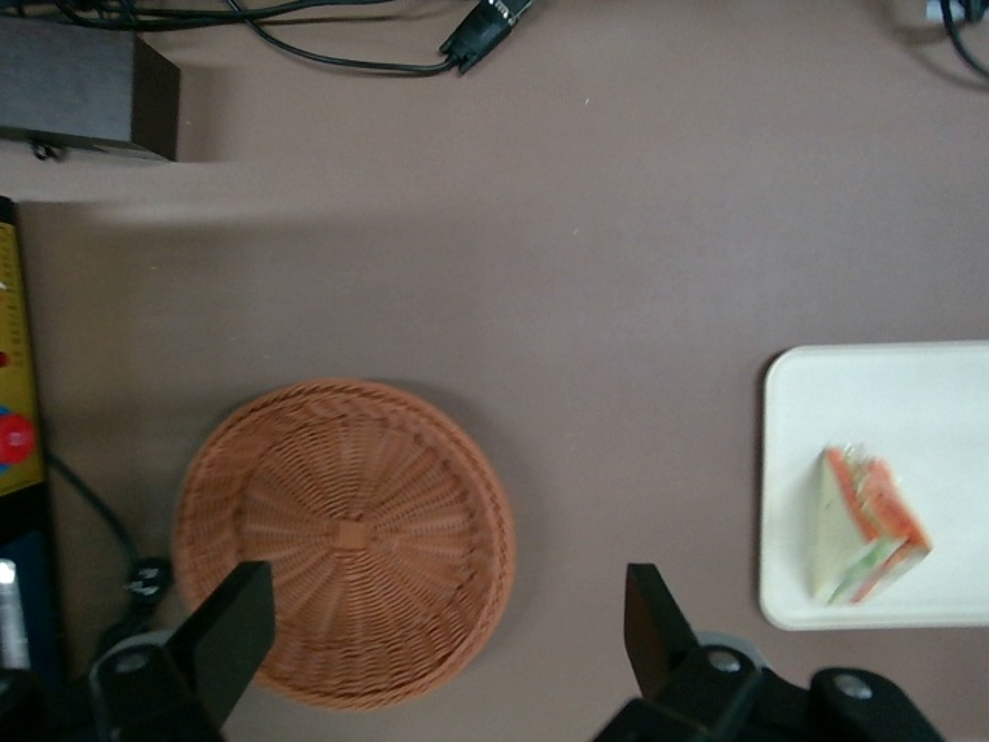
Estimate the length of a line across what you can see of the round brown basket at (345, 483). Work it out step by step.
Actual size ≈ 29.2 cm
Edge pixels: (231, 415), (463, 666)
Size in the image = √((463 - 231)² + (666 - 415)²) = 342 px
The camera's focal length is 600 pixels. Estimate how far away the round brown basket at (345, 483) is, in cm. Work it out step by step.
Distance from the camera = focal length · actual size / size in the image = 600 · 29.2 / 342 = 51.2 cm
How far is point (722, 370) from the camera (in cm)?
54.7
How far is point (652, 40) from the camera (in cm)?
51.9
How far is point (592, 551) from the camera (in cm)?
56.5
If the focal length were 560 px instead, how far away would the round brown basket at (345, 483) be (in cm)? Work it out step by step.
Distance from the camera = focal length · actual size / size in the image = 560 · 29.2 / 342 = 47.8 cm
